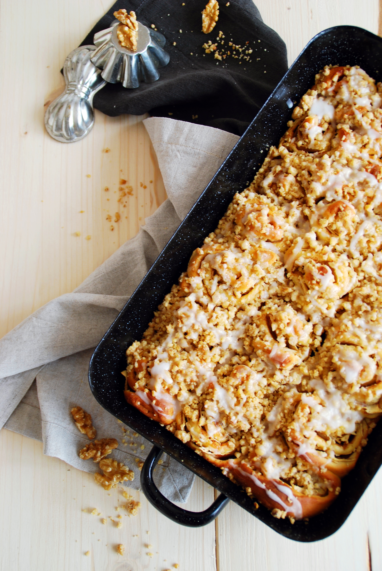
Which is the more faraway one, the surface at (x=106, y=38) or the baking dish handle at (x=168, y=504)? The surface at (x=106, y=38).
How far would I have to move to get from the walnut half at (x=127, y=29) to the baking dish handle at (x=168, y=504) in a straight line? Approx. 0.421 m.
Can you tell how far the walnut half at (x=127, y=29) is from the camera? Approx. 0.555 m.
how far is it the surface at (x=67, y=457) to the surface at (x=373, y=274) Approx. 0.303 m.
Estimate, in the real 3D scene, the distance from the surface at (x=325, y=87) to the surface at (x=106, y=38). Approx. 0.216 m.
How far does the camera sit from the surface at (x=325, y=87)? Approx. 0.499 m.
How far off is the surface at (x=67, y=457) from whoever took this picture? Approx. 0.522 m.
